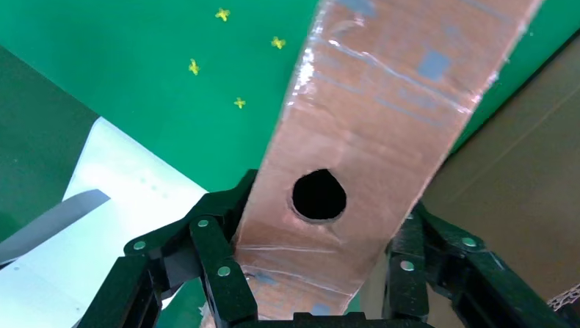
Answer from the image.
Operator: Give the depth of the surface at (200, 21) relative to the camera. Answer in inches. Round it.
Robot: About 12 inches from the camera.
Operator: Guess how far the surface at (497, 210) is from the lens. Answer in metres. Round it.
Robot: It's 0.23 metres away.
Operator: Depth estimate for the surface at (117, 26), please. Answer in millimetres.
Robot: Its depth is about 333 millimetres.
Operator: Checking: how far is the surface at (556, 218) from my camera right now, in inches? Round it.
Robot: Somewhere near 7 inches.
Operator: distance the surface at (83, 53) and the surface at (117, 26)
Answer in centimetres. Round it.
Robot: About 6 centimetres apart.
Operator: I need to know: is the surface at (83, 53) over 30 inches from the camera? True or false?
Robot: false
